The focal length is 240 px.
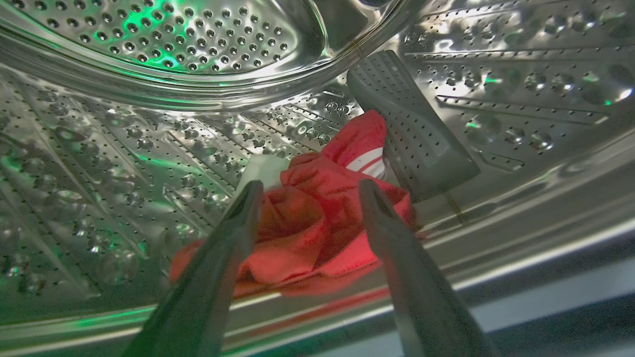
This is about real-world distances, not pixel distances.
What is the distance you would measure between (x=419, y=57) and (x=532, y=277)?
0.830ft

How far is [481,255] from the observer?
4.62 inches

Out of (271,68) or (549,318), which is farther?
(271,68)

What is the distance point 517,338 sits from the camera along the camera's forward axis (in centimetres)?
9.9

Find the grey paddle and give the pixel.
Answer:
(412, 134)

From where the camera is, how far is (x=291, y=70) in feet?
1.09

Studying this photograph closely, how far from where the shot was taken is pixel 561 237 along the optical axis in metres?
0.10

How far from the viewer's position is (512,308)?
10.4 centimetres

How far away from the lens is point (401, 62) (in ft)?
0.95

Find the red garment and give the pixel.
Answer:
(308, 232)

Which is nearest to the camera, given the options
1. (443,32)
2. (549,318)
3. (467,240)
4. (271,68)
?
(549,318)

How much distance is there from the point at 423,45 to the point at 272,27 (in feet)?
0.61

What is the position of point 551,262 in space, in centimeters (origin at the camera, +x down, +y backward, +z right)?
(4.0, -10.2, 10.3)

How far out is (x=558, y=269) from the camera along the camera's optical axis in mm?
100

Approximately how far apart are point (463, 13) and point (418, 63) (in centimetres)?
6.3

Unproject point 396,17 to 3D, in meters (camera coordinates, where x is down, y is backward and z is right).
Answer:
(-0.192, -0.300, 0.100)

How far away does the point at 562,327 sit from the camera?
0.302 feet

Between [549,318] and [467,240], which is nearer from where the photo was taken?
[549,318]

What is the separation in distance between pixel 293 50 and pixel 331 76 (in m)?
0.06
